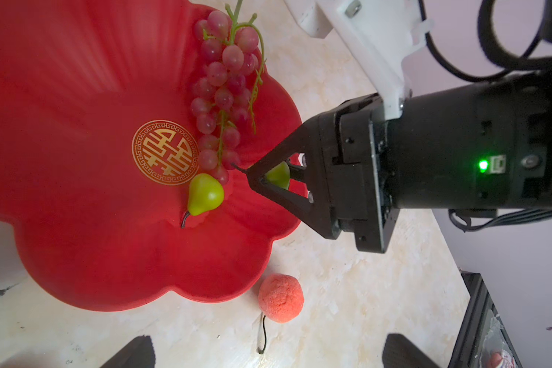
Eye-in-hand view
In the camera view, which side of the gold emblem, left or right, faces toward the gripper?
right
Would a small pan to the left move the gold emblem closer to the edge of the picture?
no
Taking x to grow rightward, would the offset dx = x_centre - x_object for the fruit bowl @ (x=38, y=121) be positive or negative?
positive
